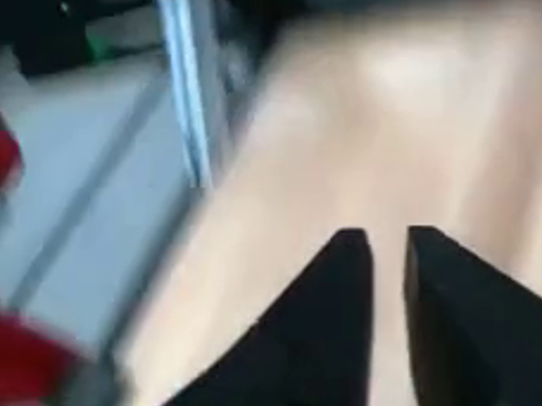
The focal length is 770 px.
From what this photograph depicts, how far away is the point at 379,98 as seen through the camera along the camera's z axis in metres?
0.36

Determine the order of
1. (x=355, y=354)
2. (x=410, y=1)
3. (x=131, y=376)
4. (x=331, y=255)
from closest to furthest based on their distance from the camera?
(x=355, y=354) < (x=331, y=255) < (x=131, y=376) < (x=410, y=1)

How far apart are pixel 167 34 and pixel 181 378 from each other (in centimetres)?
18.5

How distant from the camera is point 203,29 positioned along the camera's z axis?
1.354 ft

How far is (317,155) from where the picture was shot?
364mm

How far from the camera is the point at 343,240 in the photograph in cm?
10.0

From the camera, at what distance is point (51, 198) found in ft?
7.44

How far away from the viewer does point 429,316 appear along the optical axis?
8.9 centimetres

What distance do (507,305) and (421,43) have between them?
0.31 metres

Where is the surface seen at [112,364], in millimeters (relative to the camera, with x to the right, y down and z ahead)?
(-70, 71, 354)

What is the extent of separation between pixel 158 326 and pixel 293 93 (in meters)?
0.14

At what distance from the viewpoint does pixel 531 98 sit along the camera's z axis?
30.3 centimetres

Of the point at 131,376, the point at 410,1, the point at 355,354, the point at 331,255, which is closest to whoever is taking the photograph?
the point at 355,354

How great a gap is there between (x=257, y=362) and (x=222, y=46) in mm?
390

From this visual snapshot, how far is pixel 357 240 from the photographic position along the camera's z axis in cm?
10.1

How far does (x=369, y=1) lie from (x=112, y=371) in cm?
22.5

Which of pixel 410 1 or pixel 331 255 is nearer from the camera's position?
pixel 331 255

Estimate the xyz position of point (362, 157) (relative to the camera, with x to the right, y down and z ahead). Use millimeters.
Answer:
(41, -21, 343)

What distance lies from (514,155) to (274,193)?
11.9cm

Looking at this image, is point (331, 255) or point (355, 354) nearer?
point (355, 354)

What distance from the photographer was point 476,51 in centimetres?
34.1

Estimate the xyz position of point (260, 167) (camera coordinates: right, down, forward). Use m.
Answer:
(-0.005, -0.018, 0.384)

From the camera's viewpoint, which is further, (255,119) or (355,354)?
(255,119)
